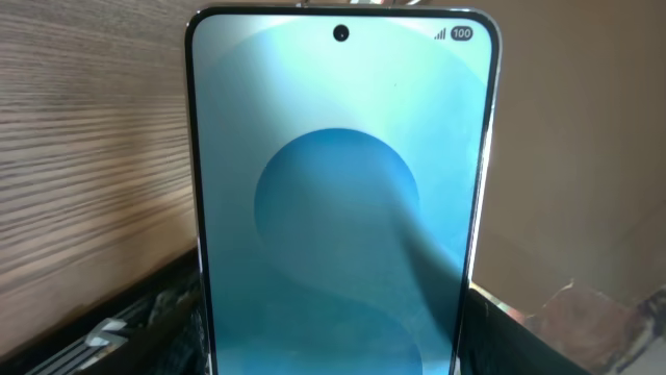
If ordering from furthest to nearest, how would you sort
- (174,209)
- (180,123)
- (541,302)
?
1. (541,302)
2. (174,209)
3. (180,123)

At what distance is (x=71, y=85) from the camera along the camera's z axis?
0.584 feet

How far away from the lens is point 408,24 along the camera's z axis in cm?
7.4

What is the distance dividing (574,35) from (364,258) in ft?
2.71

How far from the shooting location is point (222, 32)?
0.07 m

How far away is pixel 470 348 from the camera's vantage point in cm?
8.7

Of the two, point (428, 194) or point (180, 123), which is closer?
point (428, 194)

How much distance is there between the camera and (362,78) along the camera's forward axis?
75 mm

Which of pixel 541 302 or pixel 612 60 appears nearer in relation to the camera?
pixel 612 60

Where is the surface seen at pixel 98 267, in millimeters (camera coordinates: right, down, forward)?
(-206, 69, 291)

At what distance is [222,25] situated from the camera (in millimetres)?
72

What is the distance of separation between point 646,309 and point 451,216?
109.49 inches

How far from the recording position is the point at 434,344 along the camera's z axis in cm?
8.9

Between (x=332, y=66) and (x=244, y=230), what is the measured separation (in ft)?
0.14

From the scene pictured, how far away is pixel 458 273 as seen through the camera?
3.35 inches

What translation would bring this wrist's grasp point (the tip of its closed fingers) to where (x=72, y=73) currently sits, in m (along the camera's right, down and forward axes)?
(-0.136, -0.094, 0.080)

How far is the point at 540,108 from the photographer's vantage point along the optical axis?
28.51 inches

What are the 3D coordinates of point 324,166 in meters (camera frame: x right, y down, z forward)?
(-0.002, -0.005, 0.079)

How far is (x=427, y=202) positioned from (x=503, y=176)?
79.8cm

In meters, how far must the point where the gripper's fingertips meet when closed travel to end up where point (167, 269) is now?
0.36

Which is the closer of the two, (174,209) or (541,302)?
(174,209)

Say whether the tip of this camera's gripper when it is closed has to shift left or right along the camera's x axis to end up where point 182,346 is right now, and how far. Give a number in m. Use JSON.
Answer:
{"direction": "left", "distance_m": 0.036}

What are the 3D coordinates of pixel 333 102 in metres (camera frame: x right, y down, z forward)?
(0.000, -0.019, 0.076)

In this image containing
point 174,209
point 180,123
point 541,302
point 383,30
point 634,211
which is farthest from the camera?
point 541,302

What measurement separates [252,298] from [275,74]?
55mm

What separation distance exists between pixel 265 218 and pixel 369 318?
0.123ft

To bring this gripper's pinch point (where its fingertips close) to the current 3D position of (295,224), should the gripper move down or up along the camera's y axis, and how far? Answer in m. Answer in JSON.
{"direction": "up", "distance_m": 0.025}
